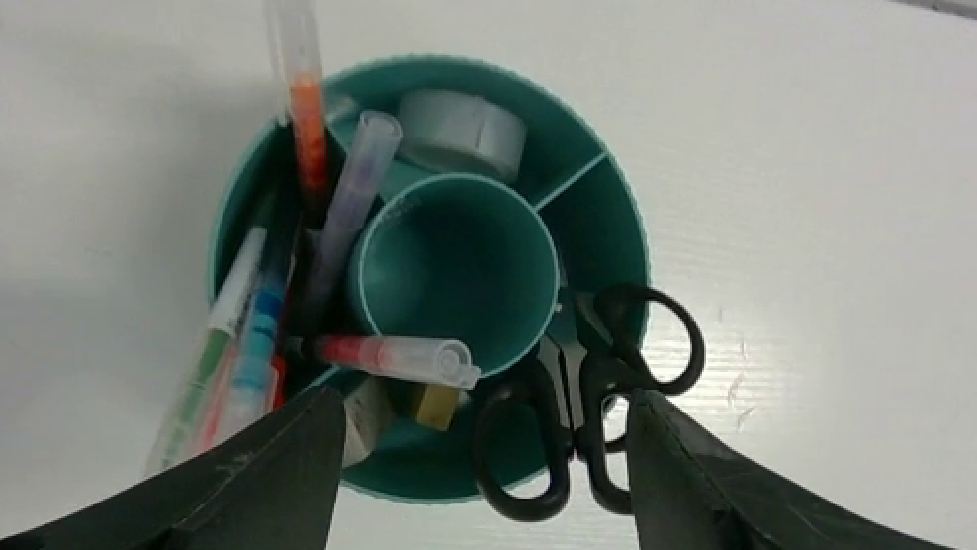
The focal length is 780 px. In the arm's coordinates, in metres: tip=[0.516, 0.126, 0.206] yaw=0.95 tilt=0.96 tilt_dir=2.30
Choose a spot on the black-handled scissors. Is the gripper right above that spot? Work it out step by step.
Black-handled scissors: at (588, 363)
Where the gripper would land: (434, 392)
Offset right in the image ≈ 0.060 m
Offset up in the image ≈ 0.006 m
Image right, in the arm's axes = (cos(yaw), sin(yaw)) = (cos(0.95), sin(0.95)) = (0.582, 0.813)
Image up, in the arm's axes = (-sin(yaw), cos(yaw)) = (-0.813, 0.582)
Move = offset right × image right + offset up × image up = 0.060 × (0.582, 0.813) + 0.006 × (-0.813, 0.582) = (0.030, 0.052) m
Goal = tip + move = (0.516, 0.126) + (0.030, 0.052) = (0.546, 0.178) m
Length of the move = √(0.030² + 0.052²) = 0.060 m
Lined up (within 0.02 m)? 0.060 ≥ 0.02, so no
